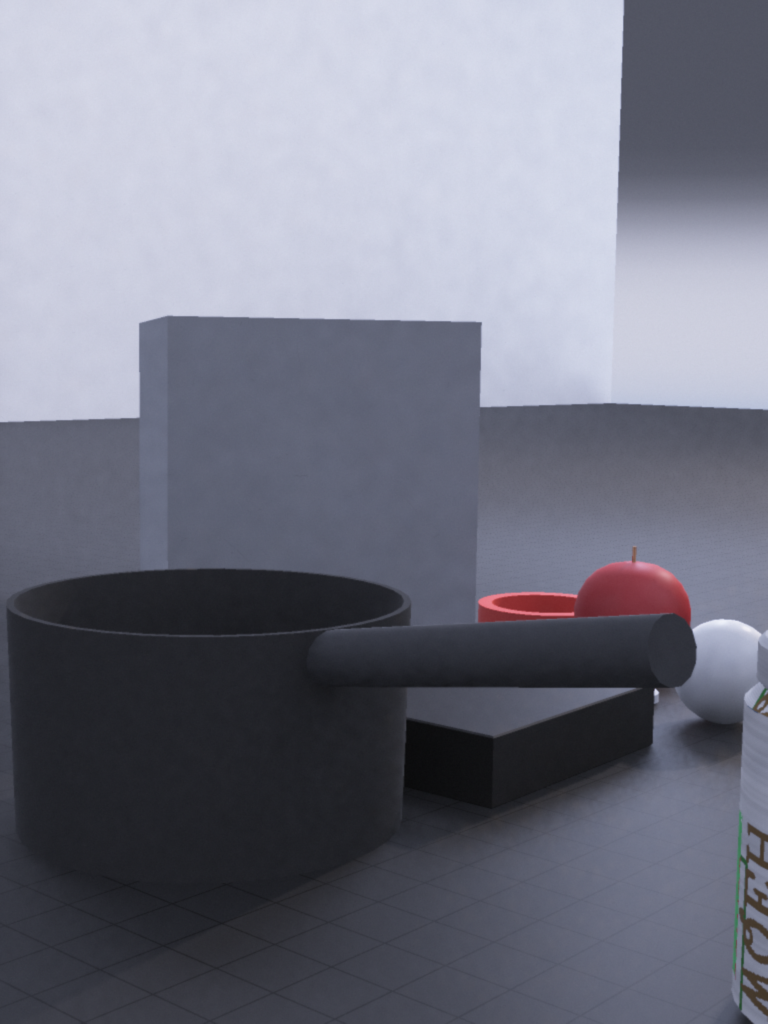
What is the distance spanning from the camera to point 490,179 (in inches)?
207.86

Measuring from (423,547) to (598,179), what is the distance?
510.7 cm

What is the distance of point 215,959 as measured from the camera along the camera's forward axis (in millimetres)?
482

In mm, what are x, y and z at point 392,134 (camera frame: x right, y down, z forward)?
(28, -1259, 4864)

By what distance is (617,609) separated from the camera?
2.962 feet

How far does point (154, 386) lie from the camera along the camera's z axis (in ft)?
3.313

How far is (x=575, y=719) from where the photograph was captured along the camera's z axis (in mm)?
692

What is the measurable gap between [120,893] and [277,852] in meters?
0.060

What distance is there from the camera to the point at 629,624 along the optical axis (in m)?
0.429

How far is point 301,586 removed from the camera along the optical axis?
27.36 inches

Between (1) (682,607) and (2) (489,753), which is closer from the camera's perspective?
(2) (489,753)

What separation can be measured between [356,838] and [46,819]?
12.2 centimetres

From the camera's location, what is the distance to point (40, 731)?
22.34 inches

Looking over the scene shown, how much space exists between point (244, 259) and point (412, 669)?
4018 mm

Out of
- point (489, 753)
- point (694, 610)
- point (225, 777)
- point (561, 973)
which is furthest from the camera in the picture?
point (694, 610)

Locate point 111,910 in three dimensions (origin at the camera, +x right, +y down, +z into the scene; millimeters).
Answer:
(-98, 143, 522)

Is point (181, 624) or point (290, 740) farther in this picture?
point (181, 624)

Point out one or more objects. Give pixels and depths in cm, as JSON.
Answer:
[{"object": "ball", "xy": [721, 671], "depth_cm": 77.3}]
